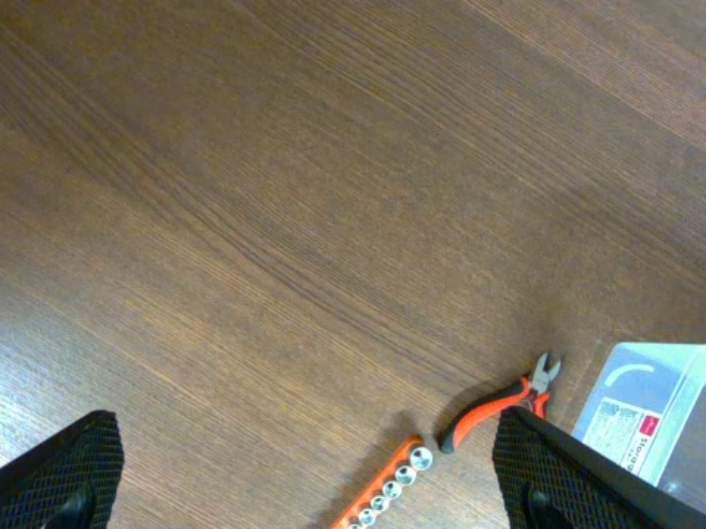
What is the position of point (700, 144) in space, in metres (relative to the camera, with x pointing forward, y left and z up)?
(0.411, -0.282, 0.098)

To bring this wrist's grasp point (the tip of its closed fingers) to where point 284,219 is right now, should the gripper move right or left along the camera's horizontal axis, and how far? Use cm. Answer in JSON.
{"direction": "left", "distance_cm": 4.4}

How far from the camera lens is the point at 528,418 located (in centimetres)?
8.8

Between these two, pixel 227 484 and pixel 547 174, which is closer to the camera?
pixel 227 484

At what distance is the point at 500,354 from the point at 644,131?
0.716ft

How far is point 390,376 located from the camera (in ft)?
1.201

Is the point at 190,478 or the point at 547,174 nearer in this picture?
the point at 190,478

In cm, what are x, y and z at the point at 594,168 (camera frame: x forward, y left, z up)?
(39.9, -19.3, 7.7)

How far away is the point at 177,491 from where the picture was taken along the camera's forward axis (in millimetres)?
342

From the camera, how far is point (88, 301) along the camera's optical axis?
0.345 m

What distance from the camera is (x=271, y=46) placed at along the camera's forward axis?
37.7cm

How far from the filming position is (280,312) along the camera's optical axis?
36.0cm

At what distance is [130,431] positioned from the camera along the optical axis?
0.341m

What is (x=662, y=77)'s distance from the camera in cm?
41.2

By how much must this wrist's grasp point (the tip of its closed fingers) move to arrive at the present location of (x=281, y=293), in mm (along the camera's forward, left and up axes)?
(267, 46, 12)

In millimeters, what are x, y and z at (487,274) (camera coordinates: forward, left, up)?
(381, -103, -7)

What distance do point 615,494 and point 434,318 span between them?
12.25 inches

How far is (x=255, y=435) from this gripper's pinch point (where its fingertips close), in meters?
0.281

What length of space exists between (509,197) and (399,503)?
250 mm

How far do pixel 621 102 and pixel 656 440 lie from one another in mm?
266

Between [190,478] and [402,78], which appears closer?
[190,478]

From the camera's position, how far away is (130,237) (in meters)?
0.352

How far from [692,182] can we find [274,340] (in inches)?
14.10

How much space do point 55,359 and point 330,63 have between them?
0.312 meters

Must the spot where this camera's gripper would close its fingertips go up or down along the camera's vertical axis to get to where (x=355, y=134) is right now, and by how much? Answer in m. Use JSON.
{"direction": "up", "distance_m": 0.136}
